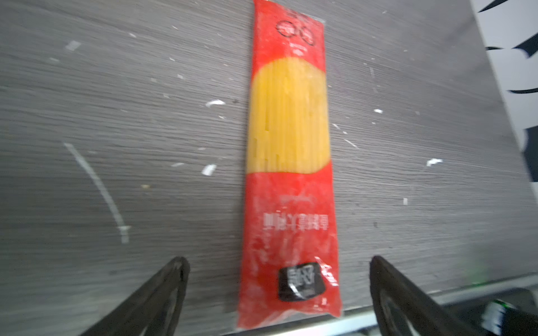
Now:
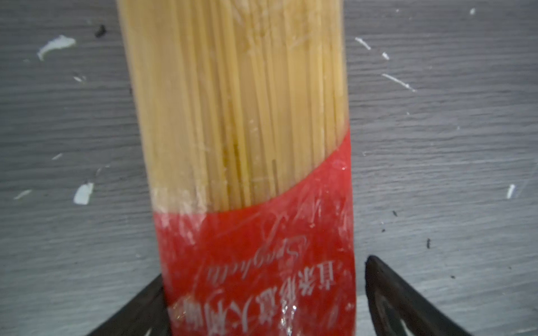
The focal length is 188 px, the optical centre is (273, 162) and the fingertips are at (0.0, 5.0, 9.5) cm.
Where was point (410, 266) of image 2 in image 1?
[369, 238]
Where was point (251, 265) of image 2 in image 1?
[297, 198]
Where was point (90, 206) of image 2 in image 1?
[211, 177]
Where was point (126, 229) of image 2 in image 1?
[226, 193]
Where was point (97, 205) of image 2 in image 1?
[214, 177]
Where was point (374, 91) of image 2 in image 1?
[342, 145]
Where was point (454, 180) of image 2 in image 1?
[380, 191]
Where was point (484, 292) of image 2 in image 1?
[407, 260]
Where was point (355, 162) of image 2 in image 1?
[336, 175]
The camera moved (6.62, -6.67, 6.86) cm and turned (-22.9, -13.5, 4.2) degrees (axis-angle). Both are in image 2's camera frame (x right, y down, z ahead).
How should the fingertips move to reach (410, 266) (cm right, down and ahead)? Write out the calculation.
In image 1: (369, 238)
Lens distortion: small
Corrected for the turn = (369, 238) rotated by (22.9, 13.5, -4.2) degrees = (427, 155)
Disparity in y = 155 - 266 = -111 px
Pixels from centre = 155 - 162 = -7 px
Depth = (focal length * move down - pixels from centre * move ahead) / disparity = (188 * (-6.67) - (-7) * 6.86) / (-111) = (-1253.96 - (-48.02)) / (-111) = -1205.94 / (-111) = 10.9 cm
Right of the camera ≈ 8.0 cm
Down from the camera ≈ 5.7 cm
From the fingertips = (right, down, depth) - fingertips = (8.0, 5.7, 10.9) - (0.0, 5.0, 9.5) = (8.0, 0.7, 1.4) cm
Between the fingers? no
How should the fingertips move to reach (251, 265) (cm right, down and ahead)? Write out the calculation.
In image 1: (297, 198)
Lens distortion: small
Corrected for the turn = (297, 198) rotated by (22.9, 13.5, -4.2) degrees = (345, 118)
Disparity in y = 118 - 265 = -147 px
Pixels from centre = 118 - 162 = -44 px
Depth = (focal length * move down - pixels from centre * move ahead) / disparity = (188 * (-6.67) - (-44) * 6.86) / (-147) = (-1253.96 - (-301.84)) / (-147) = -952.12 / (-147) = 6.5 cm
Right of the camera ≈ -0.7 cm
Down from the camera ≈ 3.3 cm
From the fingertips = (right, down, depth) - fingertips = (-0.7, 3.3, 6.5) - (0.0, 5.0, 9.5) = (-0.7, -1.7, -3.0) cm
Between the fingers? no
